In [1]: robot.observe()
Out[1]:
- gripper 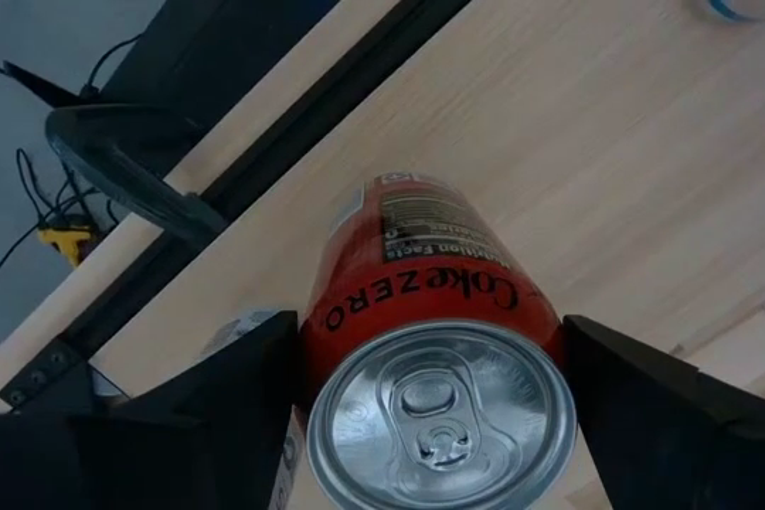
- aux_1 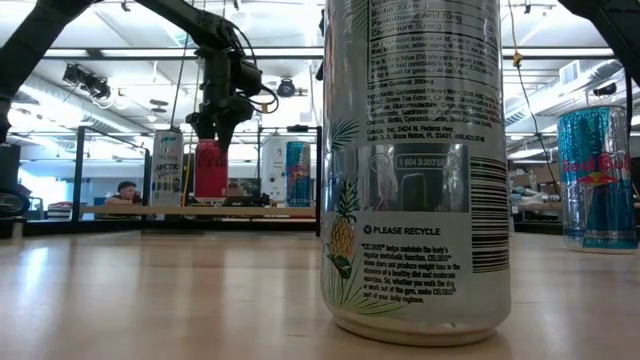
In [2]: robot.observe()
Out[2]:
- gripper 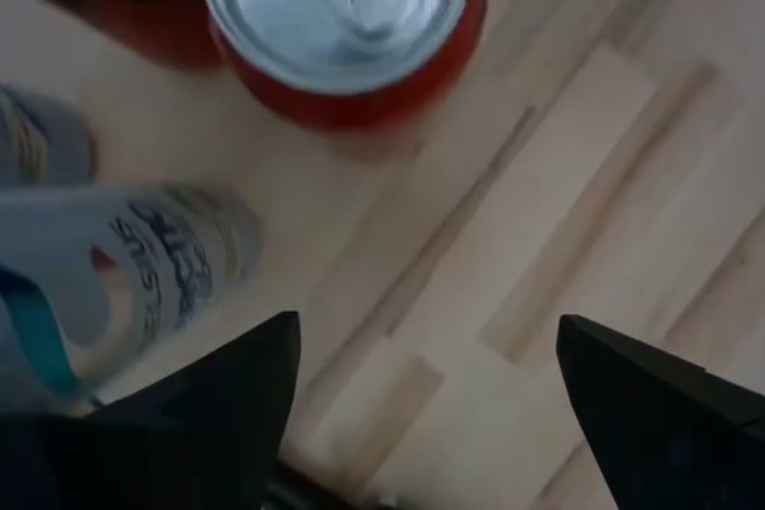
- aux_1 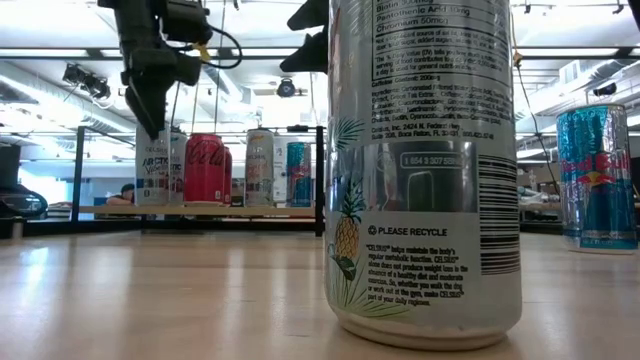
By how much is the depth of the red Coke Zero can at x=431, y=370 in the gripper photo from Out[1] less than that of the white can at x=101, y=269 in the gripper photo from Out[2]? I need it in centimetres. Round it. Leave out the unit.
4
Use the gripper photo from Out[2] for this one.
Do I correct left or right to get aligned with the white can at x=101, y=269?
left
